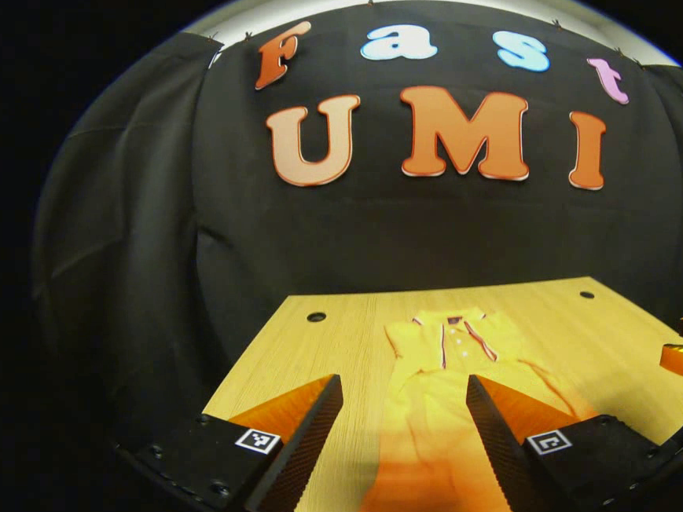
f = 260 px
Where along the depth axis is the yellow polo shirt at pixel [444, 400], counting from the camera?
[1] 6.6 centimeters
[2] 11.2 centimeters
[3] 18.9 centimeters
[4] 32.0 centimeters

4

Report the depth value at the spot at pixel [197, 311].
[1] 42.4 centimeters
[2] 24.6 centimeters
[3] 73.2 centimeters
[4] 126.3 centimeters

3

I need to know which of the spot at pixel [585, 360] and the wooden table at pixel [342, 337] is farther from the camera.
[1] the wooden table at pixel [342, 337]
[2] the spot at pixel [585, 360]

1

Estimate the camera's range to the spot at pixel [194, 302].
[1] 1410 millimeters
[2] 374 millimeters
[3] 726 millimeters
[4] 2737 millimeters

3

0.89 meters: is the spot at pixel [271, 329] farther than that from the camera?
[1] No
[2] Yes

1

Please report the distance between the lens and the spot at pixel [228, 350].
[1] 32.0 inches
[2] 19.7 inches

1

